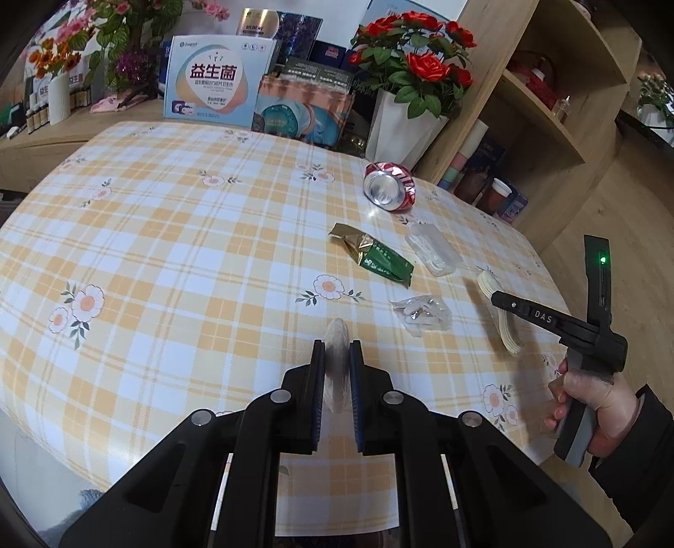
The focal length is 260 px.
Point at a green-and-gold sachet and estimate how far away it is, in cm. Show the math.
Position in the image: (372, 255)
Edges: (332, 229), (411, 280)
Span in pixels = √((411 - 332)² + (280 - 229)²) = 94 px
True span ≈ 11.1 cm
Distance from the camera = focal length × true span / span in pixels = 260 × 11.1 / 94 = 30.7 cm
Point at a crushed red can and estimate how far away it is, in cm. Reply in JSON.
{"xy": [389, 191], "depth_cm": 36.5}
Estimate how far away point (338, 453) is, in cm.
15.9
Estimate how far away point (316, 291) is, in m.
0.248
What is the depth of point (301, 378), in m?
0.088
